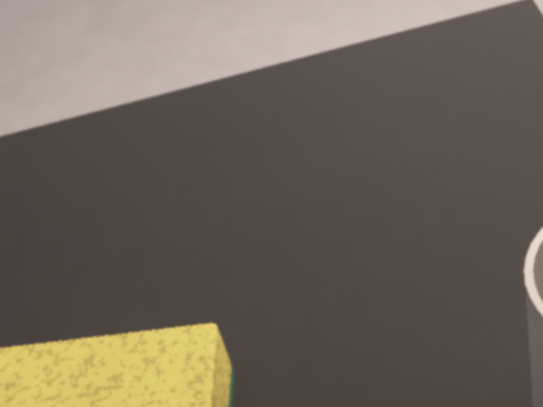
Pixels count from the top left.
Would the spot at [500, 55] be more than 30 cm from the camera in this shot?
=> yes
Is the spot at [112, 22] less than 500 cm out from the lens?
=> yes
Estimate the distance between the camera and the spot at [47, 21]. (Unit: centimeters)
=> roughly 233.9 cm
